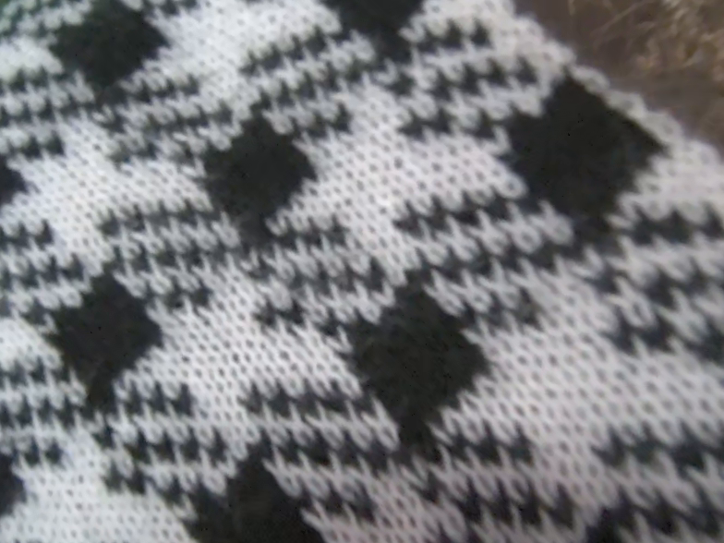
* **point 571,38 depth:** 147 mm
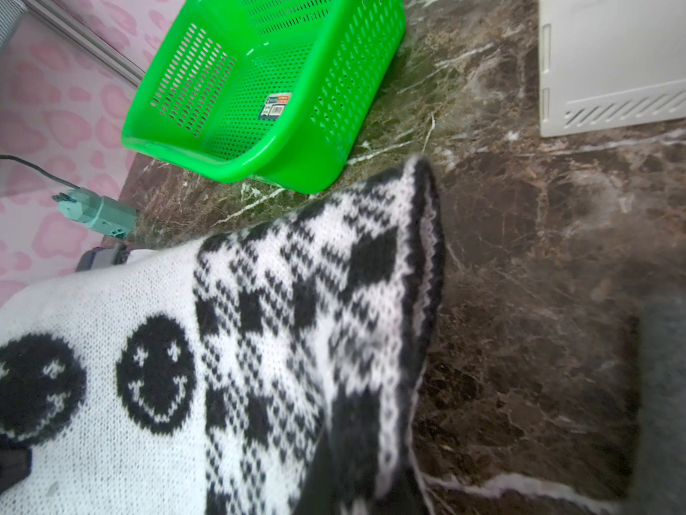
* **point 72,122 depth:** 622 mm
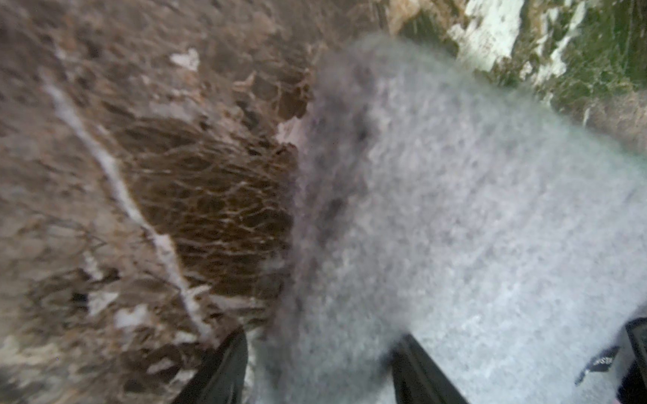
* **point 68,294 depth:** 62 mm
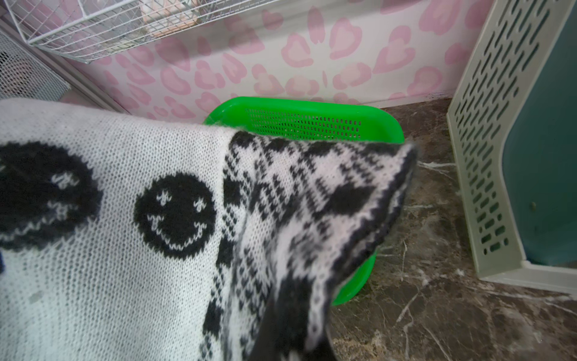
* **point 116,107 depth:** 583 mm
